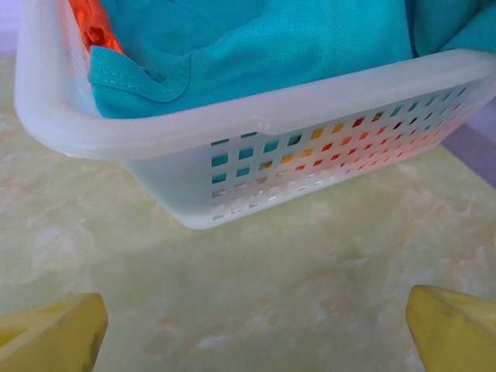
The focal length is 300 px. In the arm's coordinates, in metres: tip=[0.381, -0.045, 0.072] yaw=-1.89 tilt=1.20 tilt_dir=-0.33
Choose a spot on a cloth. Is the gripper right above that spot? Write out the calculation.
Cloth: at (90, 15)
Spot straight below the gripper: (255, 357)
Offset right in the picture ≈ -0.082 m
Offset up in the picture ≈ 0.132 m
Picture right, in the arm's axes = (cos(yaw), sin(yaw)) = (cos(-1.89), sin(-1.89)) = (-0.314, -0.949)
Picture up, in the arm's axes = (-sin(yaw), cos(yaw)) = (0.949, -0.314)
Move = offset right * picture right + offset up * picture up = -0.082 * (-0.314, -0.949) + 0.132 * (0.949, -0.314) = (0.151, 0.036) m
New position = tip + move = (0.381, -0.045) + (0.151, 0.036) = (0.532, -0.009) m
Length of the move = sqrt(0.151^2 + 0.036^2) = 0.155 m
Lined up (within 0.02 m)? 0.155 >= 0.02, so no
